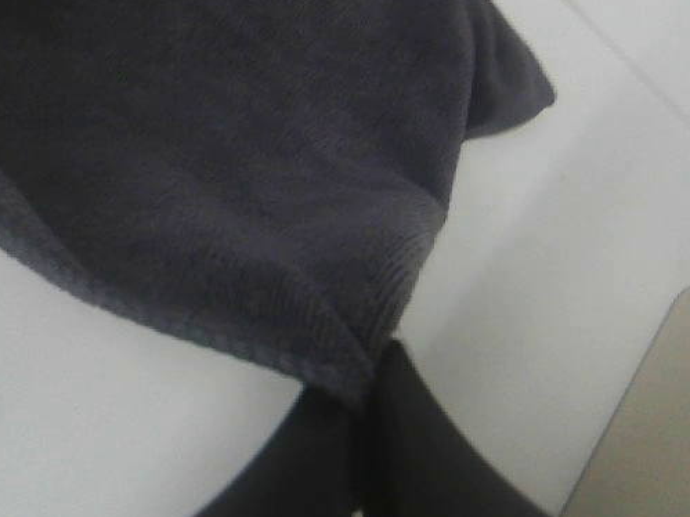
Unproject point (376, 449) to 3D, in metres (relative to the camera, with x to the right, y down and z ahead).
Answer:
(0.004, 0.026, 0.097)

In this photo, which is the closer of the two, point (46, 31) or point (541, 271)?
point (46, 31)

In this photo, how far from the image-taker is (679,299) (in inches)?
13.46

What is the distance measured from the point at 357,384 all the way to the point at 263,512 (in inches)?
1.30

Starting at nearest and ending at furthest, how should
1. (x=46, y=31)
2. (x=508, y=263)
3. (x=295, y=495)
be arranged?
(x=295, y=495)
(x=46, y=31)
(x=508, y=263)

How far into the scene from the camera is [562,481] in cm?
30.6

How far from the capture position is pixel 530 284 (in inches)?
12.45

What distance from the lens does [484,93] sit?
309 millimetres

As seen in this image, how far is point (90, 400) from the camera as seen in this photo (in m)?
0.252

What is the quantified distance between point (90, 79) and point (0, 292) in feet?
0.268

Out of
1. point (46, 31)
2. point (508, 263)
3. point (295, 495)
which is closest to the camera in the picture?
point (295, 495)

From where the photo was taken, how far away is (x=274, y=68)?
275mm

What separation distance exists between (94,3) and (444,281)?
0.179m

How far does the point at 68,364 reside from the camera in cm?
25.1

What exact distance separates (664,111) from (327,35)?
0.191 metres

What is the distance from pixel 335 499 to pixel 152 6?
237 mm

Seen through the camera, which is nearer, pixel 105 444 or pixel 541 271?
pixel 105 444

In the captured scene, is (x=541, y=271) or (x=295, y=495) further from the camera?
(x=541, y=271)

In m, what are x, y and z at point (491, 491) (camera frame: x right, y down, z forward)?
(0.016, 0.025, 0.076)

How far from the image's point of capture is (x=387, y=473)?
86 millimetres

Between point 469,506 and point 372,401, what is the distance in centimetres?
3.0

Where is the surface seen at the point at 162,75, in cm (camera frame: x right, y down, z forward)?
(-6.9, -6.9, 26.0)

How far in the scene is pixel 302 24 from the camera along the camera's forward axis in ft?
0.924
